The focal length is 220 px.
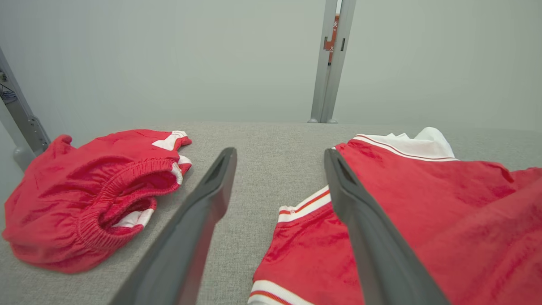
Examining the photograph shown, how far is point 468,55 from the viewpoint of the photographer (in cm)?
62.9

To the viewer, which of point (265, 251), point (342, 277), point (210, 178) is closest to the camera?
point (210, 178)

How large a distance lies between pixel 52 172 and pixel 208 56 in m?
0.475

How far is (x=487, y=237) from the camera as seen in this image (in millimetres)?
198

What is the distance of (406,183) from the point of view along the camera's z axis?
0.269 meters

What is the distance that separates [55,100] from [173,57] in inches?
17.18

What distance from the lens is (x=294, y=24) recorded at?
580 mm

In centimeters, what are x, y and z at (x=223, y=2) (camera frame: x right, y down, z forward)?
(-12.3, -39.1, 54.4)

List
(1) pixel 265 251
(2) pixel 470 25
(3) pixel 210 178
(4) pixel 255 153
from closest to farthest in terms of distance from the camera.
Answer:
1. (3) pixel 210 178
2. (1) pixel 265 251
3. (4) pixel 255 153
4. (2) pixel 470 25

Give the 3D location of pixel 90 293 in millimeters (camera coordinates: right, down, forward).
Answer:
(-147, 115, 172)

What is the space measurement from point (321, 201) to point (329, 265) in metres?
0.068

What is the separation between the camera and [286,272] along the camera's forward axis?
183 millimetres

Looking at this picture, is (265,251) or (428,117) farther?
(428,117)

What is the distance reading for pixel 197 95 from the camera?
26.81 inches

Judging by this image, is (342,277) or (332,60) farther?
(332,60)

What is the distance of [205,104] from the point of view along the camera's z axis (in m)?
0.699

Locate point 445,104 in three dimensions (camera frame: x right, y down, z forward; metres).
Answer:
(0.592, -0.163, 0.718)

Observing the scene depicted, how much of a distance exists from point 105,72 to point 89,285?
2.200 feet

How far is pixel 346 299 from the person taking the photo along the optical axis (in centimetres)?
16.8

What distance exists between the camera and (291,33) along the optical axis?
1.939 ft

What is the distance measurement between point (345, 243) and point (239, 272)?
0.323ft

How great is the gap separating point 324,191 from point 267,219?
0.241 ft
